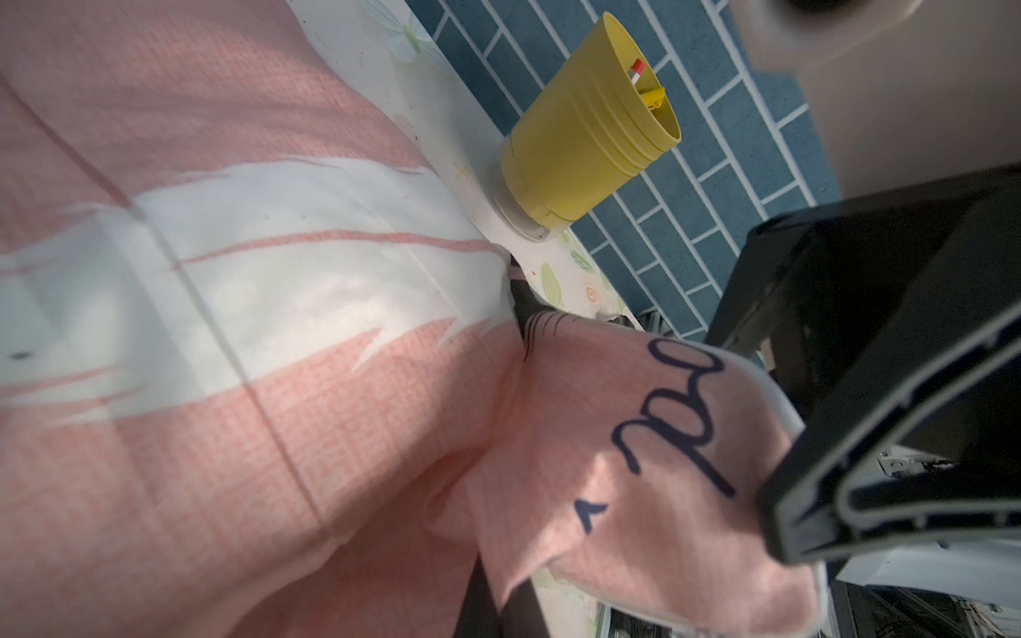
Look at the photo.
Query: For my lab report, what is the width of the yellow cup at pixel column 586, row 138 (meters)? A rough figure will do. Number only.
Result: 0.11
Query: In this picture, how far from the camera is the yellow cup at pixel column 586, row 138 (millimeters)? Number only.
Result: 302
